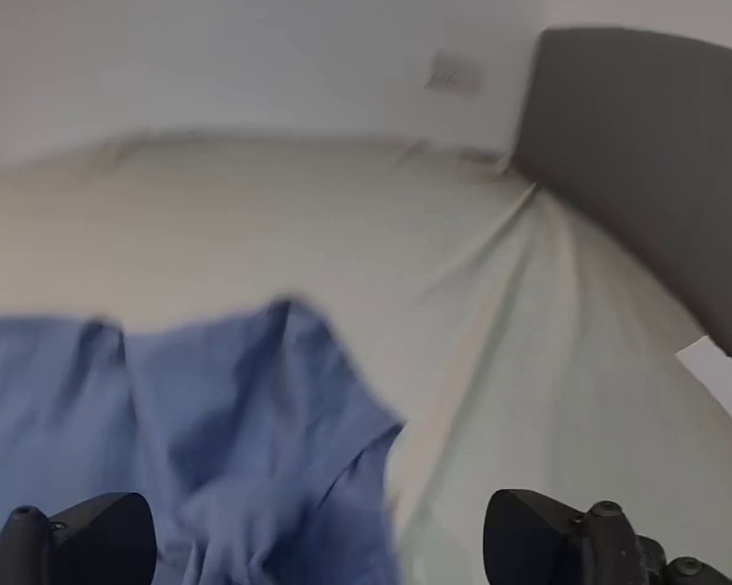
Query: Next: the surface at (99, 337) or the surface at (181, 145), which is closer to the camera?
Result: surface at (99, 337)
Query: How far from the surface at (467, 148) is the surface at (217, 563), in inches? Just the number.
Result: 49.2
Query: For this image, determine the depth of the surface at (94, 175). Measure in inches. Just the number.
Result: 28.9
